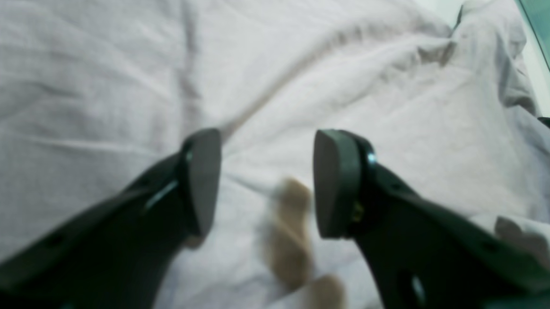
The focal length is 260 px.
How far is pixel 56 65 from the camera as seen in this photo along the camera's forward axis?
0.104 metres

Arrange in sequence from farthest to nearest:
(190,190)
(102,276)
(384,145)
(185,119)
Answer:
(384,145) → (185,119) → (190,190) → (102,276)

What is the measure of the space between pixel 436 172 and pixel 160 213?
0.187 metres

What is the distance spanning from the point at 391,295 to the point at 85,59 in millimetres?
148

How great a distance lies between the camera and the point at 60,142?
99mm

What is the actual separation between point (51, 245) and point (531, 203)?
0.324 metres

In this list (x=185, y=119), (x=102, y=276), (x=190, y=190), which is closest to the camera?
(x=102, y=276)

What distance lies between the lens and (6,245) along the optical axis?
3.38 inches

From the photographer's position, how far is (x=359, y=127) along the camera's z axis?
168 millimetres

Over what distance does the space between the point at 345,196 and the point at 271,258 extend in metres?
0.055

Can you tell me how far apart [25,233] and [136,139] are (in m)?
0.051

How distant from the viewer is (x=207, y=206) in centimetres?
9.7

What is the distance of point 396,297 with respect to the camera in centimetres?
7.6

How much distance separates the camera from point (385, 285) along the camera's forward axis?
0.080 meters

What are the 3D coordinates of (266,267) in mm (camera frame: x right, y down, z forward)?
(-4, 53, 118)

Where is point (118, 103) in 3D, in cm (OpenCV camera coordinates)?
(-6.8, -2.2, 11.1)

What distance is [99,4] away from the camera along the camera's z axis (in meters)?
0.117

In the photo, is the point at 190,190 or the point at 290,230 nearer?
the point at 190,190

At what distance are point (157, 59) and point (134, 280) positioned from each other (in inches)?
3.91

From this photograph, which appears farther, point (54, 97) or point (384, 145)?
point (384, 145)

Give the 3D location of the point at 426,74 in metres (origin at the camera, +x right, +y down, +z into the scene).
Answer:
(0.118, -0.062, 0.204)

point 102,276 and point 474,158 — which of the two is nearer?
point 102,276

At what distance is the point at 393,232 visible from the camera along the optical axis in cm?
7.6
